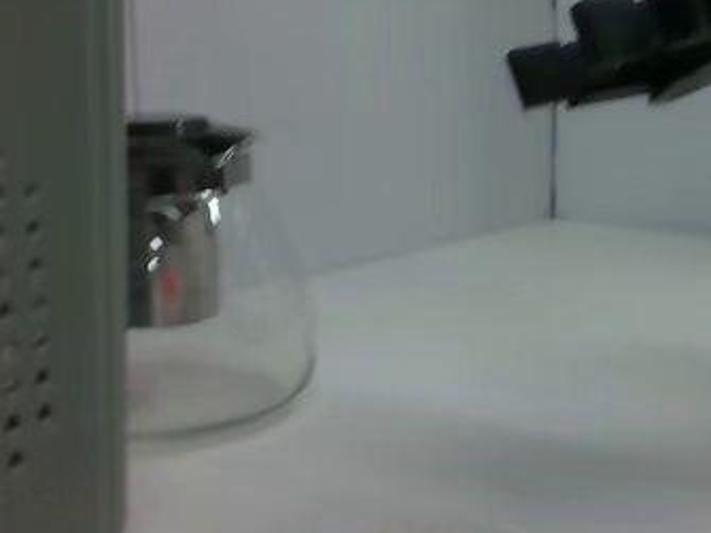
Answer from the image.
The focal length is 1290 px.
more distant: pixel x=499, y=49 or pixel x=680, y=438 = pixel x=499, y=49
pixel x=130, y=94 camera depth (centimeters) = 68.8
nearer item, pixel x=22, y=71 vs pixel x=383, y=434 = pixel x=22, y=71
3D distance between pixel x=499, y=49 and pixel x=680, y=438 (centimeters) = 47.7
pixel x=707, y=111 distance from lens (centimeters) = 90.3
